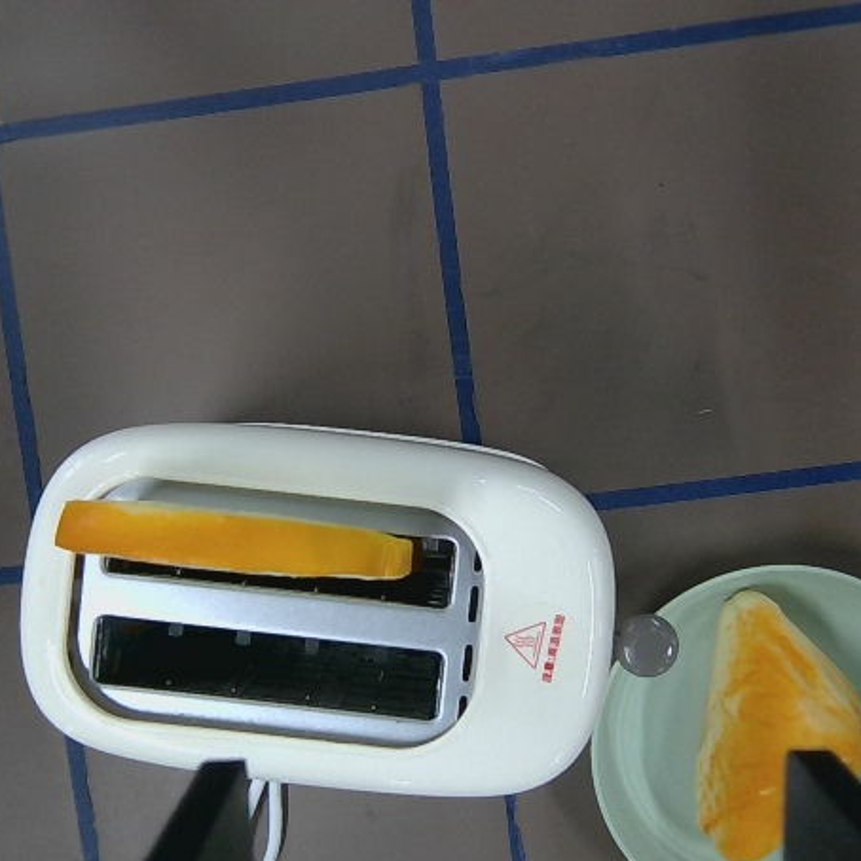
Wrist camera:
Ignoring left-right and up-down, how far ahead of the fingers along the gripper's pointing direction is the toaster at pixel (452, 677)? (Unit: cm) Reply in plain English. -> Estimated 16.2 centimetres.
sideways move needed to align with the toaster at pixel (452, 677)? (Unit: cm) Reply in plain English. -> From here, 1.0 centimetres to the left.
